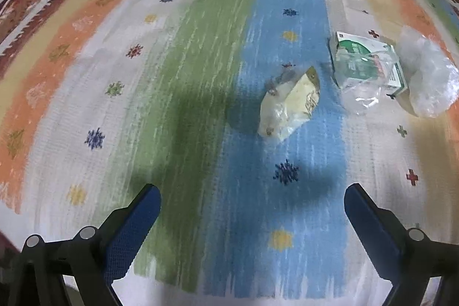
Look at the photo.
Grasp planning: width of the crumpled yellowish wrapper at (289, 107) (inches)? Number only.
1.8
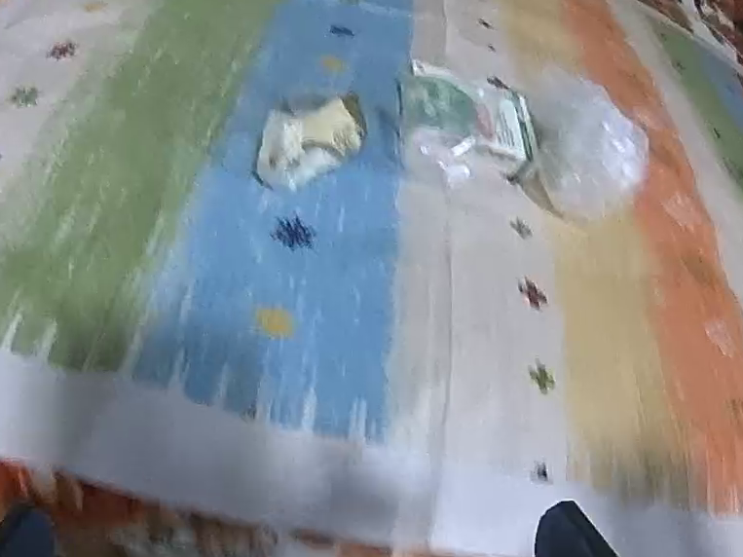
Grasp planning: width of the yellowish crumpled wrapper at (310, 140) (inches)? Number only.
1.6
